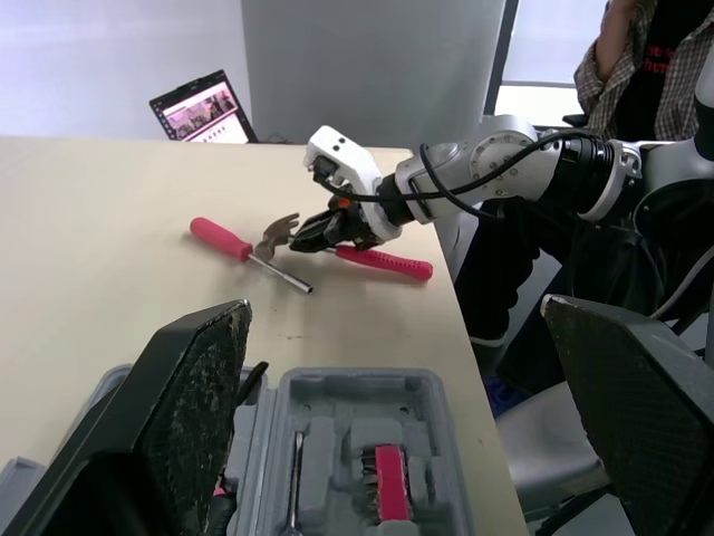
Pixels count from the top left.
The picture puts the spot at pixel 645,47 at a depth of 94 centimetres.
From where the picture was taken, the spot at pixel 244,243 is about 46 centimetres away.
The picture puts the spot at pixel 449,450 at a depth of 27 centimetres.
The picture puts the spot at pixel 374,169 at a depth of 39 centimetres.
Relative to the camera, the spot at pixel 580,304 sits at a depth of 9 centimetres.
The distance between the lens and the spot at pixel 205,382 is 7 centimetres.
